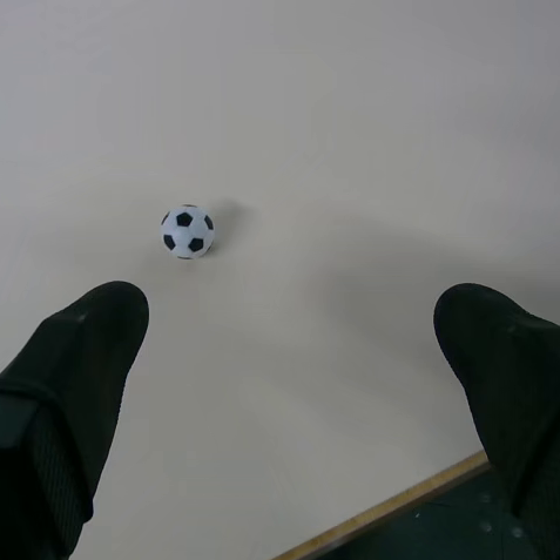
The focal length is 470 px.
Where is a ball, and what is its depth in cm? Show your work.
Location: (188, 231)
Endpoints: (162, 241), (213, 223)
Size in pixels = √((213 - 162)² + (241 - 223)²) = 54 px
Physical size ≈ 2.3 cm
Depth = focal length × physical size / size in pixels = 470 × 2.3 / 54 = 20.0 cm
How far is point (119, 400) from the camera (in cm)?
8.7
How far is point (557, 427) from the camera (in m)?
0.065
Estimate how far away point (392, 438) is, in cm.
13.0
